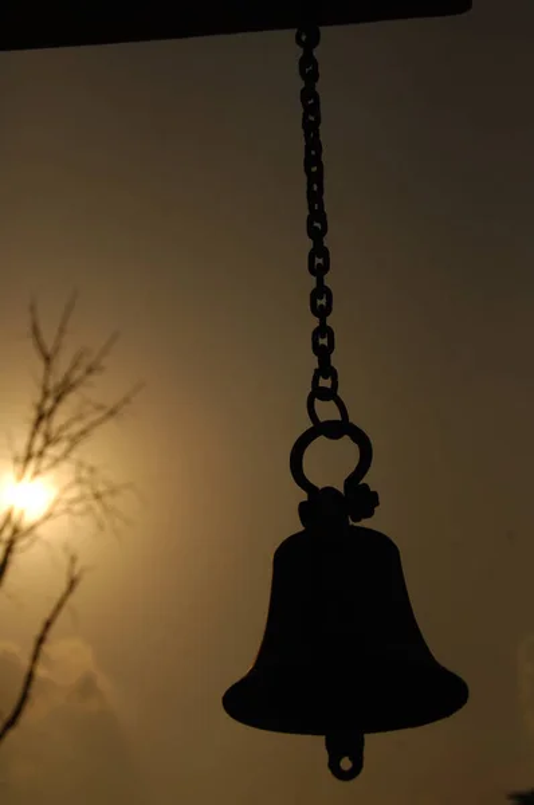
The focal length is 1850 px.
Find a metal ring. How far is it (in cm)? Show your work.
Position in the image: (330, 434)
Edges: (290, 464), (369, 439)
Span in the image = √((369 - 290)² + (464 - 439)²) = 83 px
Real span ≈ 6.0 cm
Depth = focal length · real span / span in the image = 1850 · 6.0 / 83 = 133.7 cm
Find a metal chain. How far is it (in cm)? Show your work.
Position in the image: (317, 227)
Edges: (306, 26), (317, 420)
Span in the image = √((317 - 306)² + (420 - 26)²) = 394 px
Real span ≈ 29.8 cm
Depth = focal length · real span / span in the image = 1850 · 29.8 / 394 = 139.9 cm
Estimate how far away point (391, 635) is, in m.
1.34
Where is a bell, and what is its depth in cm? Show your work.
Position in the image: (341, 646)
Edges: (325, 490), (354, 774)
Span in the image = √((354 - 325)² + (774 - 490)²) = 285 px
Real span ≈ 20.7 cm
Depth = focal length · real span / span in the image = 1850 · 20.7 / 285 = 134.4 cm
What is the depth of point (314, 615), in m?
1.34
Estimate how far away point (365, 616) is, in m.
1.34
